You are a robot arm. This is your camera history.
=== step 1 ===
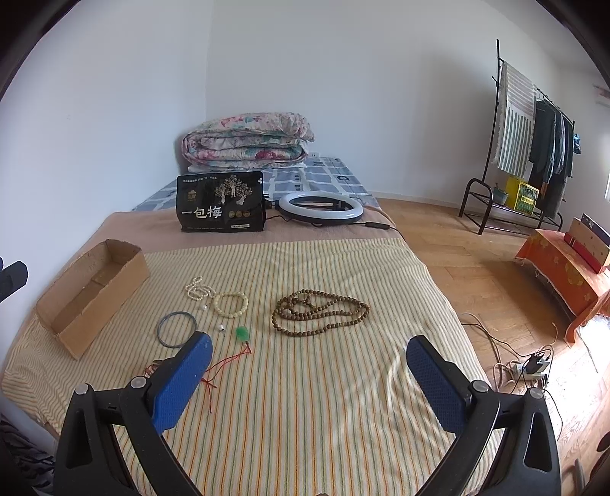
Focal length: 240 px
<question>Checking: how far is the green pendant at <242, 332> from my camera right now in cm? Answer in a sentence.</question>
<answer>It's about 32 cm away.</answer>
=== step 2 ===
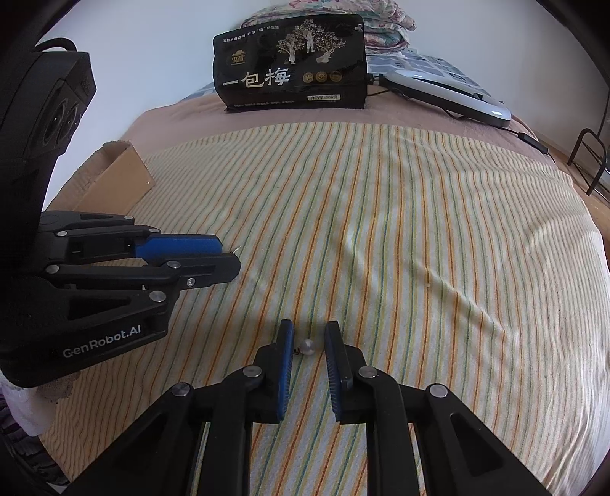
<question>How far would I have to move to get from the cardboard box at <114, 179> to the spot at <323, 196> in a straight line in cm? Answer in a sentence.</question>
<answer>The distance is about 22 cm.</answer>
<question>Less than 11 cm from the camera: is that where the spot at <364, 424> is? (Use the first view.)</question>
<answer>no</answer>
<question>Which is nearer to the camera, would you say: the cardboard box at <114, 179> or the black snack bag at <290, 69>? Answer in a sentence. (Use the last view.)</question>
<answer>The cardboard box is nearer.</answer>
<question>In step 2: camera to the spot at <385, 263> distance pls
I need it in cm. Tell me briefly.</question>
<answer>14 cm from the camera.</answer>
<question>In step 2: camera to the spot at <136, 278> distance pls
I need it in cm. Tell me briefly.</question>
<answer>Somewhere near 8 cm.</answer>
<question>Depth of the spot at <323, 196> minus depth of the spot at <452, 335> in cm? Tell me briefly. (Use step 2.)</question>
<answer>Around 6 cm deeper.</answer>
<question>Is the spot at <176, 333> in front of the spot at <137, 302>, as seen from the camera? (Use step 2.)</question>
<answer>no</answer>
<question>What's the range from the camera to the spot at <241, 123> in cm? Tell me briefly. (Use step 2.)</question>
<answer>Estimated at 28 cm.</answer>
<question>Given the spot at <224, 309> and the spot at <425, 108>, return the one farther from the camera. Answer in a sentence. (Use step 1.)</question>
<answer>That would be the spot at <425, 108>.</answer>
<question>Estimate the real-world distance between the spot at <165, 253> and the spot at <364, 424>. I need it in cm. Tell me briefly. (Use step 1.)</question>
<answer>About 52 cm.</answer>
